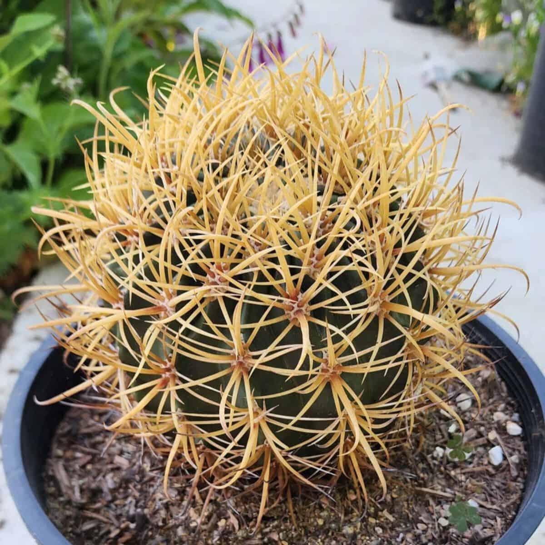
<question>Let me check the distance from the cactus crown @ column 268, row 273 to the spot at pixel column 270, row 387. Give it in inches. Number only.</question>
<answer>2.3</answer>
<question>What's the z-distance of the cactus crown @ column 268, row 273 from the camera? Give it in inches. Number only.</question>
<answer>18.7</answer>
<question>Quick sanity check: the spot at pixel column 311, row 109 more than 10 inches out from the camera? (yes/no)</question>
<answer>Yes</answer>
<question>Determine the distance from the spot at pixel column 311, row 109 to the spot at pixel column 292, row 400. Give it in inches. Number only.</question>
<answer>5.8</answer>
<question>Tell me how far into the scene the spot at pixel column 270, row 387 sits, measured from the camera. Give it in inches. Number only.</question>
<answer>19.4</answer>
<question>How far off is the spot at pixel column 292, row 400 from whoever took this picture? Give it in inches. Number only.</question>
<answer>19.5</answer>
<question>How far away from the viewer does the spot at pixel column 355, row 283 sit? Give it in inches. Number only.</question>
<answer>19.2</answer>
